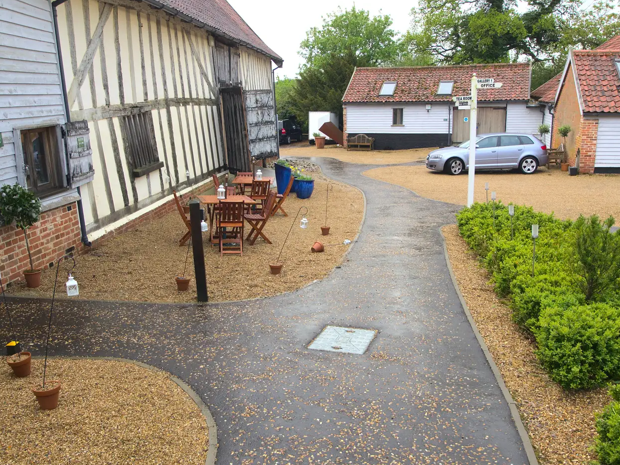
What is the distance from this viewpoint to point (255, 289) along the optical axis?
25.3 ft

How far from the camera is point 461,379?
5.21 metres

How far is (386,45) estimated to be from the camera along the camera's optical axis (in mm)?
54739

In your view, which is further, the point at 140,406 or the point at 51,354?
the point at 51,354

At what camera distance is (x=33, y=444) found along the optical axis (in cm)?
401

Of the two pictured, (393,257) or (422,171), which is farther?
(422,171)

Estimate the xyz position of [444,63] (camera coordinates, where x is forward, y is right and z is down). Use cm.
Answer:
(3900, 905, -1139)

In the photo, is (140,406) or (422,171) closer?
(140,406)

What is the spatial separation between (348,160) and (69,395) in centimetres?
2214

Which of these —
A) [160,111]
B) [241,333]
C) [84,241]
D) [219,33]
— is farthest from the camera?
[219,33]

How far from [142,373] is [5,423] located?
1.24 meters

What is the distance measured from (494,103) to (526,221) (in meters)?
19.7

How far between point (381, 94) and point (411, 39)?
11.9 metres

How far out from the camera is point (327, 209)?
13832 millimetres

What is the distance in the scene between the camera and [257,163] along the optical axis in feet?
72.0

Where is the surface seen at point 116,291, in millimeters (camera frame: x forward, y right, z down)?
(7493, -2552, 775)

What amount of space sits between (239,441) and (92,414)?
1213 mm

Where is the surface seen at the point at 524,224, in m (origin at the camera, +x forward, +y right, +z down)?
(9.53, 3.53, -0.14)

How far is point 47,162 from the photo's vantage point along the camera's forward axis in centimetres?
826

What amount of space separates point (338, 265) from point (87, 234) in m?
4.03

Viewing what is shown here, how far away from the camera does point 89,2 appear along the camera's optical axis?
9.34m

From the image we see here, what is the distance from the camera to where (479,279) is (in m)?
8.25

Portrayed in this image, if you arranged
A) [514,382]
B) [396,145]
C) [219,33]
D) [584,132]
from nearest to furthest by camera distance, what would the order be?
[514,382]
[219,33]
[584,132]
[396,145]
